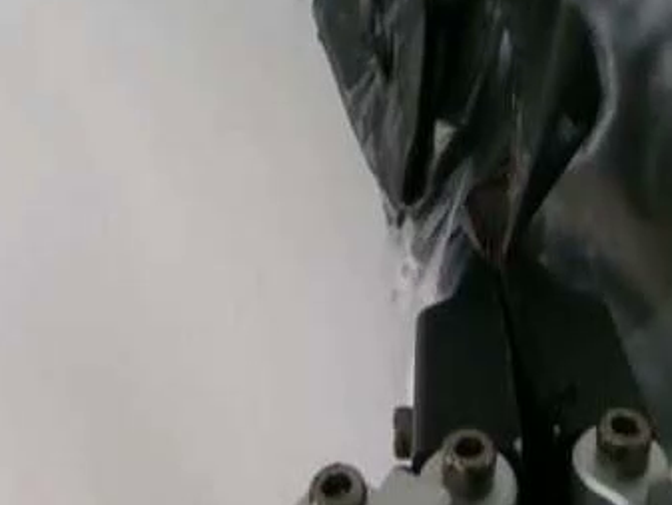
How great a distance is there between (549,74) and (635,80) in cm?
1.7

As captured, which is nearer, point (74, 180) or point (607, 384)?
point (607, 384)

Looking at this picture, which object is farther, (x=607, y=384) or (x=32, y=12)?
(x=32, y=12)

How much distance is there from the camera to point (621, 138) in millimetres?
121

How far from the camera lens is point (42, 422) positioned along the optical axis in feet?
1.264

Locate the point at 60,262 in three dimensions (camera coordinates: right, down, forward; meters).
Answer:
(-0.131, 0.004, 0.333)

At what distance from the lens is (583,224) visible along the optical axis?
0.422ft

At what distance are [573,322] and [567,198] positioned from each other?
0.084ft

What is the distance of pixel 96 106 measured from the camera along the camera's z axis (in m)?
0.286

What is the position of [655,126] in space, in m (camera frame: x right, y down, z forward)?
(0.062, -0.018, 0.118)

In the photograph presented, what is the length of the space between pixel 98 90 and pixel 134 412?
11.4 centimetres

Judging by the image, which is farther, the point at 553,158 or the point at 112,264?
the point at 112,264

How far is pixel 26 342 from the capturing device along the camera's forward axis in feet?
1.228

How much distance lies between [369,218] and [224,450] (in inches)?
4.76

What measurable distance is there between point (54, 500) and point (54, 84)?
196 millimetres

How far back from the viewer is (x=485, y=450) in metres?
0.087

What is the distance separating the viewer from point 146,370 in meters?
0.307

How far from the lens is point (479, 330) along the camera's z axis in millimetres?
113

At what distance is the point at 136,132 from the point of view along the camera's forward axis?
0.895 ft

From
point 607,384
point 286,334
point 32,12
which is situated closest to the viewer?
point 607,384

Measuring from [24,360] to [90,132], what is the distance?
0.452 ft

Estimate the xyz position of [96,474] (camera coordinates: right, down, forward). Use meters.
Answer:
(-0.124, 0.088, 0.361)

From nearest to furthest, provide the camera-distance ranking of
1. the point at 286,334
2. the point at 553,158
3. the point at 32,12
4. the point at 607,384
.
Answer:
the point at 607,384 < the point at 553,158 < the point at 286,334 < the point at 32,12
